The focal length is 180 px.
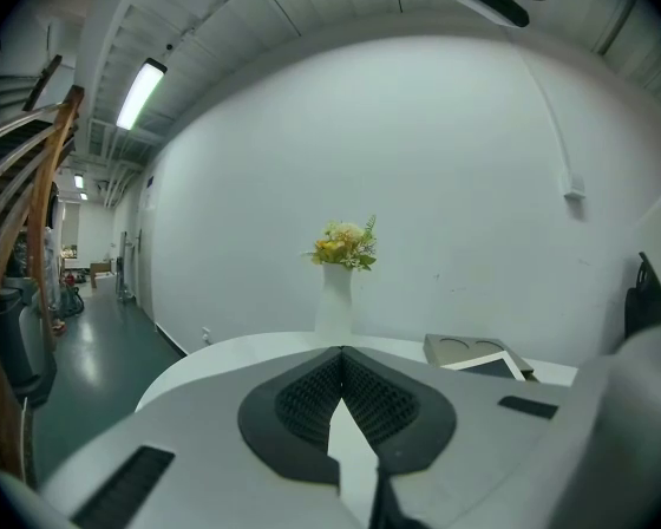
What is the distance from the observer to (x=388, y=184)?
566mm

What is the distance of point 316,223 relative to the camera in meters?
0.685

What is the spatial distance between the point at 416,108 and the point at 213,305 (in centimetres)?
146.4

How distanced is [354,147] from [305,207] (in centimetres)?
31.2

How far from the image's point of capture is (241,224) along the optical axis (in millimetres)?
875

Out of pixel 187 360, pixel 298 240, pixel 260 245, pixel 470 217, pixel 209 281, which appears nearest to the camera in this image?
pixel 187 360

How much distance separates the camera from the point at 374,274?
59.6 centimetres

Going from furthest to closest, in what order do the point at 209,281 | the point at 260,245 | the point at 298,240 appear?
1. the point at 209,281
2. the point at 260,245
3. the point at 298,240

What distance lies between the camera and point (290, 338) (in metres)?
0.507

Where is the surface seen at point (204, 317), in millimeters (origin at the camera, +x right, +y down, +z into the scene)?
(-866, 361, 1066)

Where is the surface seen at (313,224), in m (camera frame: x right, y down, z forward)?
(-0.068, -0.157, 0.692)

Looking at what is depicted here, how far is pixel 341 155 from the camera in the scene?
0.635 meters

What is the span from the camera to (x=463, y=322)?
18.69 inches

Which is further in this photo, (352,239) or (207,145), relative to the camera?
(207,145)

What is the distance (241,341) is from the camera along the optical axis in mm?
445

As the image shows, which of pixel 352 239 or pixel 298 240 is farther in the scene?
pixel 298 240

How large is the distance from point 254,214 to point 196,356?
679 mm

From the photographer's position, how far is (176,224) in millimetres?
1276

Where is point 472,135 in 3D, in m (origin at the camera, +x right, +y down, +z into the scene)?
(0.493, -0.456, 0.429)

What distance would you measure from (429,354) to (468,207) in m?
0.463

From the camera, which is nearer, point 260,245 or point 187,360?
point 187,360

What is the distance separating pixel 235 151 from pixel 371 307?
1.169 m

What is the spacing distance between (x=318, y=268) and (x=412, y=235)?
0.364m
